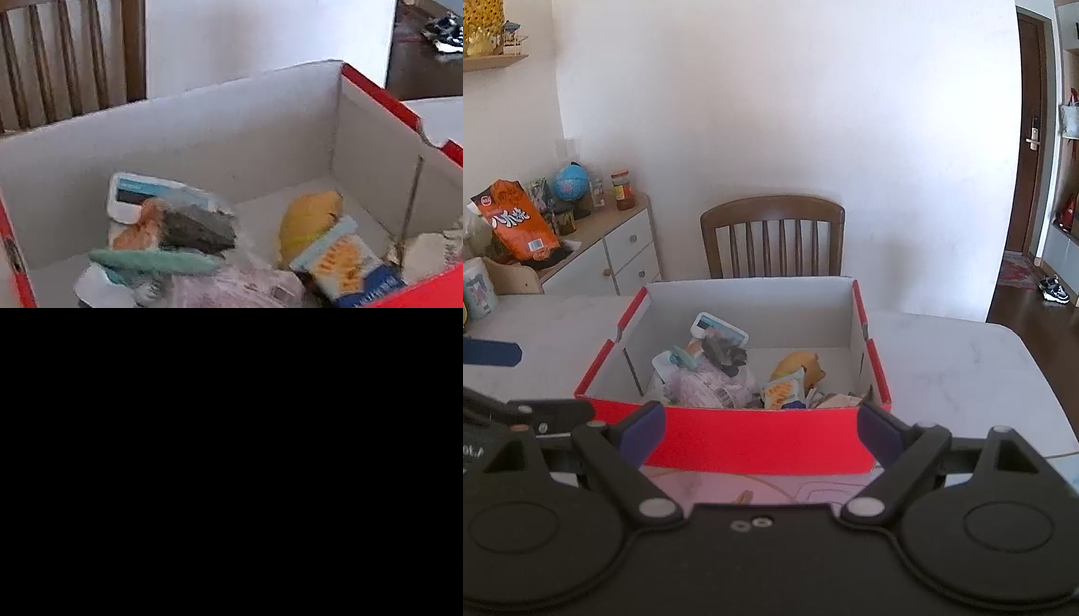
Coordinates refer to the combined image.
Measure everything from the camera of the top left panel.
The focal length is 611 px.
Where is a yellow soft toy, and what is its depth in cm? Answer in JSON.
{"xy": [309, 220], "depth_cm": 40.6}
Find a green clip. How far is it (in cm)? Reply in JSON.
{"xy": [154, 262], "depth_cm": 33.9}
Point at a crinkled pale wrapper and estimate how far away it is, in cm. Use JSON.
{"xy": [439, 246], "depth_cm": 37.6}
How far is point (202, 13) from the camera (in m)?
1.190
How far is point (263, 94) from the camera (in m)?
0.440
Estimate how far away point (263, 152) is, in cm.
47.2
